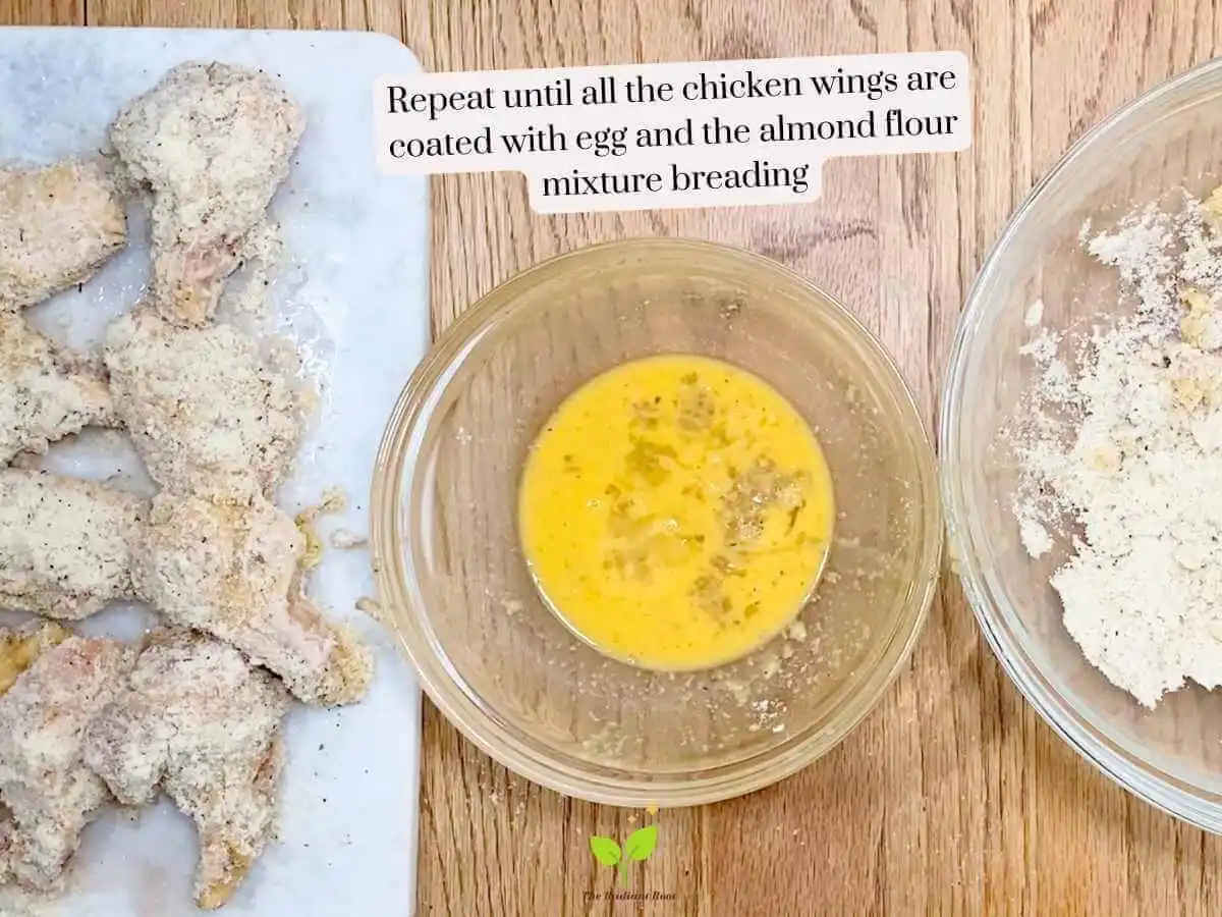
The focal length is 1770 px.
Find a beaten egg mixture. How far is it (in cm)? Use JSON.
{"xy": [674, 511], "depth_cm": 58.5}
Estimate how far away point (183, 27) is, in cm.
59.1
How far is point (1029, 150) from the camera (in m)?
0.59
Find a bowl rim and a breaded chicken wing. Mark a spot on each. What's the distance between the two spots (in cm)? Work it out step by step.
Bowl rim: at (488, 725), depth ≈ 58.3 cm
Breaded chicken wing: at (206, 173), depth ≈ 57.0 cm
Gap across the image ≈ 20.1 cm
Depth gap = 58.3 − 57.0 = 1.3 cm
Total distance = √(gap across the image² + depth gap²) = √(20.1² + 1.3²) = 20.1 cm
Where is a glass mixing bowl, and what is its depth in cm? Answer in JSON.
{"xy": [499, 597], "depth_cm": 59.5}
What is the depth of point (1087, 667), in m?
0.58
